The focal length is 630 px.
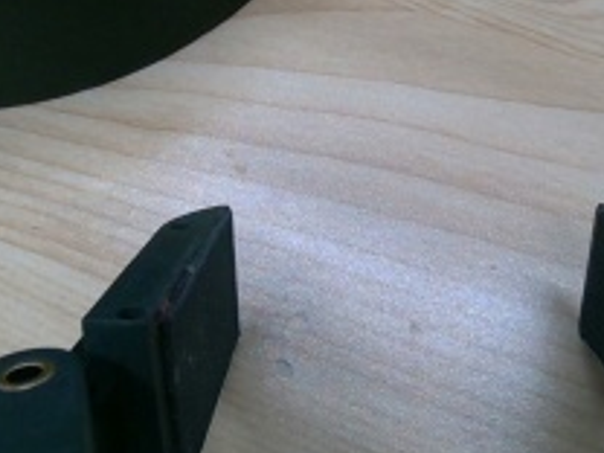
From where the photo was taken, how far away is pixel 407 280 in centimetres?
10.8

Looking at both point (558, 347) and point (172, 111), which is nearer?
point (558, 347)

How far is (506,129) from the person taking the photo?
4.82 inches

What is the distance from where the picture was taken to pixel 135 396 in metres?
0.066

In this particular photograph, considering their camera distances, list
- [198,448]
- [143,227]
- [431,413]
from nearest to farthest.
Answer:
[198,448]
[431,413]
[143,227]

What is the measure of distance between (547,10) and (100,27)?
95 mm

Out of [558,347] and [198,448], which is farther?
[558,347]

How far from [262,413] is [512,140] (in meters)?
0.069

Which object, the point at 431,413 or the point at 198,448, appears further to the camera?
the point at 431,413

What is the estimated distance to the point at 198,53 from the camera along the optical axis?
140mm

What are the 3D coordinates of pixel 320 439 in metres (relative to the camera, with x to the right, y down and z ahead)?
(0.003, 0.033, 0.097)

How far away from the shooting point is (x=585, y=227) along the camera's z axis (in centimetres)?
11.0

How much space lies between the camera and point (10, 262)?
119 mm

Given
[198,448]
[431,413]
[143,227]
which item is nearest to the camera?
[198,448]

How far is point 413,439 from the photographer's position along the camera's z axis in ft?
0.312

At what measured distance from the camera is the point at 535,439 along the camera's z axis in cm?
9.3

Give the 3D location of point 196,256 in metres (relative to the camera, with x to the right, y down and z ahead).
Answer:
(-0.013, 0.004, 0.079)

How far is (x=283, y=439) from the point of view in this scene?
98 millimetres

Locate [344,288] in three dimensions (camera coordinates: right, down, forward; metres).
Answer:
(0.007, 0.011, 0.109)

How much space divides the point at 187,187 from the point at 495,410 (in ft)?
0.225

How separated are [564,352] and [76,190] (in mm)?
94

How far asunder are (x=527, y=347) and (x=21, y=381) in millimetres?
74
